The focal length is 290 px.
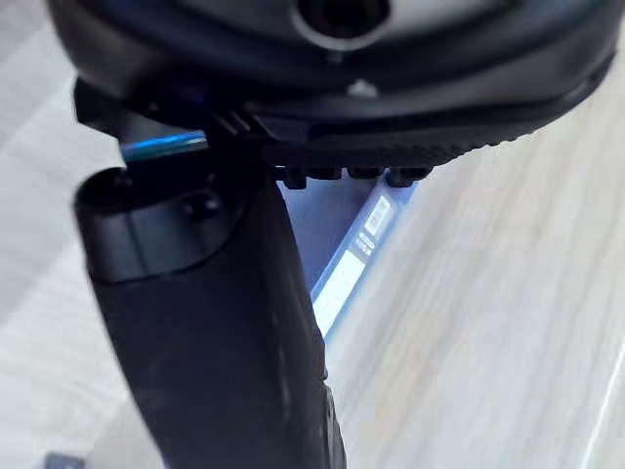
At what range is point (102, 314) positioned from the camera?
0.159ft

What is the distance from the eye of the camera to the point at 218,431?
0.178 ft

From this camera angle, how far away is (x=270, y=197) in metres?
0.061

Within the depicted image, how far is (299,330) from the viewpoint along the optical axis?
6.7 cm

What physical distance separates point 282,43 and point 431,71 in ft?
0.071

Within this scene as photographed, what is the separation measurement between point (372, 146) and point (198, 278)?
43 mm

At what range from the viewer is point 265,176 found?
0.199ft

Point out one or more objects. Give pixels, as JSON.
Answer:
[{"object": "white label", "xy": [343, 263]}]

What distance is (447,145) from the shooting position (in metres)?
0.064

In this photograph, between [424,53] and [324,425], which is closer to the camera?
[424,53]

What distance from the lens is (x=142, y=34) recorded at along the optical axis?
3.8 centimetres

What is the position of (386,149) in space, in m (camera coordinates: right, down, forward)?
(0.015, -0.020, 0.065)

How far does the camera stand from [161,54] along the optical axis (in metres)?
0.040

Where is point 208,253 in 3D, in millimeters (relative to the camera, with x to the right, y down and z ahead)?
(-17, 2, 46)

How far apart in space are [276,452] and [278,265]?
0.038 metres

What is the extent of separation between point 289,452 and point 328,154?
0.212 feet
